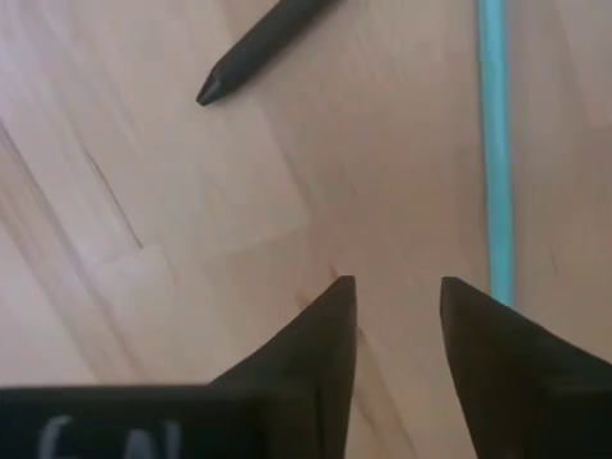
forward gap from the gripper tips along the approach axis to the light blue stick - 3.6 centimetres
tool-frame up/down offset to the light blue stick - up: 5.8 centimetres
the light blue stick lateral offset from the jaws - right: 2.7 centimetres
